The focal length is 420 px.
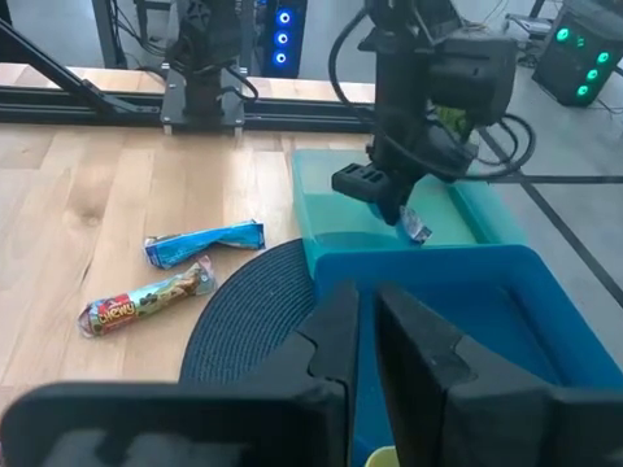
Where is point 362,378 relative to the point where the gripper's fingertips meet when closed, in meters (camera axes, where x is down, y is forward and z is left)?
(0.126, 0.305, -0.038)

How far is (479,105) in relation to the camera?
38.2 centimetres

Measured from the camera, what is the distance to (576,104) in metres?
3.54

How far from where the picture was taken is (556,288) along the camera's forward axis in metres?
0.44

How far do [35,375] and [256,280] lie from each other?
222 mm

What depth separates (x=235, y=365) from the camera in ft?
1.32

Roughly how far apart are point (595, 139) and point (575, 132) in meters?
0.15

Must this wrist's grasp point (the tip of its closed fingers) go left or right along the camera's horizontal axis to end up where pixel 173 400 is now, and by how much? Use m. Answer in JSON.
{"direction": "left", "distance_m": 0.025}

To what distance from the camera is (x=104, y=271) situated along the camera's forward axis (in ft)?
1.52

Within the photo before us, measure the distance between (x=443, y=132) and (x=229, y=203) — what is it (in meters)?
0.29

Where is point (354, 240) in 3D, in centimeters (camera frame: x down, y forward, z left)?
(0.9, 54.6, -5.7)

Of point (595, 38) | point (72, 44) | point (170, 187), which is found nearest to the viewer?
point (170, 187)

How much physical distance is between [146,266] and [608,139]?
370.5cm

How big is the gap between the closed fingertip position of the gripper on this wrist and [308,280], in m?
0.38

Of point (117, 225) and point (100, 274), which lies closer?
point (100, 274)

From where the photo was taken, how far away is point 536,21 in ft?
15.85

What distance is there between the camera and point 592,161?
2.83m

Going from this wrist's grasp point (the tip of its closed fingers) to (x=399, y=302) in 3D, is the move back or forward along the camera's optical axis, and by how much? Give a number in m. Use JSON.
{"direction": "back", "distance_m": 0.021}

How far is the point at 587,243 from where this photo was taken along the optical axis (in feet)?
7.03

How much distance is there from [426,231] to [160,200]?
35.8 centimetres

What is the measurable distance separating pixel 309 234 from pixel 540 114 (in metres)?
3.47

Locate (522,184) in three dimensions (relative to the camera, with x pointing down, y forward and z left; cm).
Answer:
(-29.5, 248.2, -127.5)

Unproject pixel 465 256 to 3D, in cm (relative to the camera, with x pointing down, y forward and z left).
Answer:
(2.6, 47.0, -17.4)

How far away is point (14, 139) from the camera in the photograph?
2.000ft

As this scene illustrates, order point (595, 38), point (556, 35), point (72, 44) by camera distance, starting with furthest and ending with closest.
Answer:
point (556, 35), point (595, 38), point (72, 44)

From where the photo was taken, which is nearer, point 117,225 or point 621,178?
point 117,225

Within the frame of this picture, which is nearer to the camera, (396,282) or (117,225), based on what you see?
(396,282)
